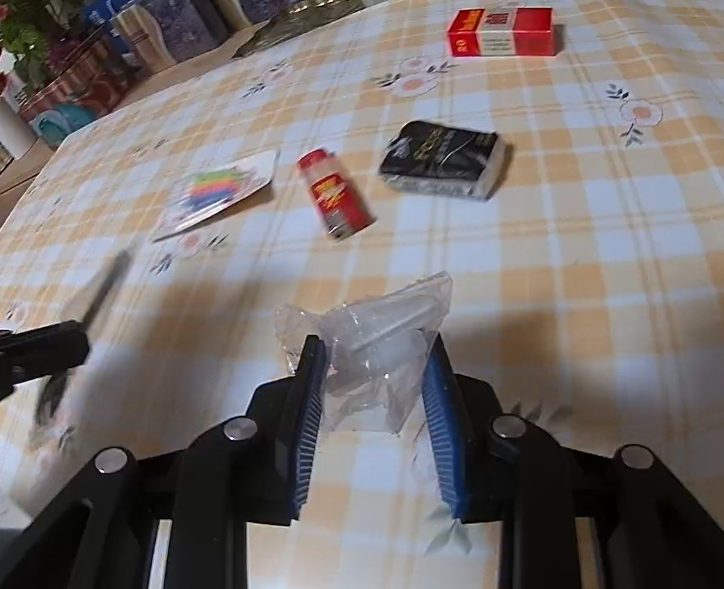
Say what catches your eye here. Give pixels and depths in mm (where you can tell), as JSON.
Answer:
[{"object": "black stick", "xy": [99, 293], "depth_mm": 297}, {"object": "crumpled clear plastic wrapper", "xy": [379, 333]}]

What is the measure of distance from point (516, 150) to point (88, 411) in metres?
0.317

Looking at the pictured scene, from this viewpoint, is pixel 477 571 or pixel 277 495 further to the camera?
pixel 477 571

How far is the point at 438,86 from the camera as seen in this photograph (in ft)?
0.974

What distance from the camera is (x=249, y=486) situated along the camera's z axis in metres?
0.073

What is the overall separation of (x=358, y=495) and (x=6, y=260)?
0.560m

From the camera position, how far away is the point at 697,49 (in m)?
0.228

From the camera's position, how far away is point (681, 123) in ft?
0.650

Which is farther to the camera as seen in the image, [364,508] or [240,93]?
[240,93]

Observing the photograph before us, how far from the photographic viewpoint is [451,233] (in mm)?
216

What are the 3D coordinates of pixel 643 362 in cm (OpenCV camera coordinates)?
(11.3, 3.1, 14.5)

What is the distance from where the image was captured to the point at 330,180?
0.257m

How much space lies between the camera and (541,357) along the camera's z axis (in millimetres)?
165

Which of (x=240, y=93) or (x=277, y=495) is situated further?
(x=240, y=93)

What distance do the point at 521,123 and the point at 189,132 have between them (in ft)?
1.096

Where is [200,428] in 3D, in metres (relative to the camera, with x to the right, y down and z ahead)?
(-0.081, 0.069, 0.200)

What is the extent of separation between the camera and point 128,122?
51.9 cm

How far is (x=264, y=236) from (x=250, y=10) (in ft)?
2.098
